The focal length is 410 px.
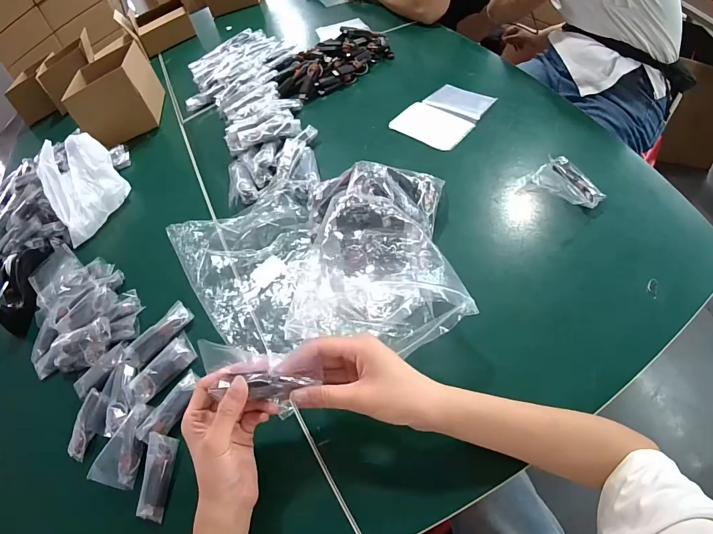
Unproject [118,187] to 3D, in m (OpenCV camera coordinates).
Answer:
(-0.398, -0.139, 0.598)

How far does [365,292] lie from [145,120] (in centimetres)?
60.0

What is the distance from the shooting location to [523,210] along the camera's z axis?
476 mm

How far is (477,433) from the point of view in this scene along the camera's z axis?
0.29 metres

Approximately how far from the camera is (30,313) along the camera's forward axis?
0.52 meters

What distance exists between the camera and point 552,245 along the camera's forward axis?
439mm

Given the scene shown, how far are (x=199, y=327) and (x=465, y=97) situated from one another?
0.52 meters

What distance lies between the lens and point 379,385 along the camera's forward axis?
0.31 m

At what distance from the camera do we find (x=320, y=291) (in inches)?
18.31

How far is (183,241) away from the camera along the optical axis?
1.600 feet

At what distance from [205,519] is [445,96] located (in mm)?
656

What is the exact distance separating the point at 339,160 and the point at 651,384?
1105 mm

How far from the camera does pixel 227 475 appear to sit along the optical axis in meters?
0.29

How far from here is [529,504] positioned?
0.41 m

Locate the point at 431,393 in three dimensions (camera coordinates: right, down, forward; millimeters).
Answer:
(58, 97, 303)

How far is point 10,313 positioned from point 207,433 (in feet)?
1.69

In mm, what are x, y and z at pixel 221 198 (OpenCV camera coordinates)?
(-201, -104, 588)
